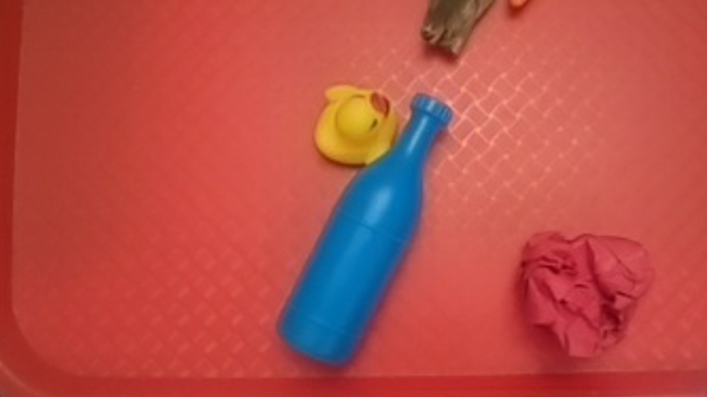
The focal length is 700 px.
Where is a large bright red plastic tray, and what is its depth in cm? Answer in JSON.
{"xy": [35, 26], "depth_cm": 29.7}
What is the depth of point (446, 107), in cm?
27.7
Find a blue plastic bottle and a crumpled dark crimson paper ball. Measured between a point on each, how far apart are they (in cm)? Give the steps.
Blue plastic bottle: at (364, 238), depth ≈ 26.6 cm
Crumpled dark crimson paper ball: at (582, 289), depth ≈ 25.3 cm
Offset across the image ≈ 8.2 cm
Depth offset = 26.6 - 25.3 = 1.3 cm
Total distance = sqrt(offset across the image^2 + depth offset^2) = sqrt(8.2^2 + 1.3^2) = 8.3 cm
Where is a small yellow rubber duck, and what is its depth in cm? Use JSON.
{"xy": [353, 124], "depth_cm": 27.3}
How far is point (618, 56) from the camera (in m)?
0.302
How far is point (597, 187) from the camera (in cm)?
29.7
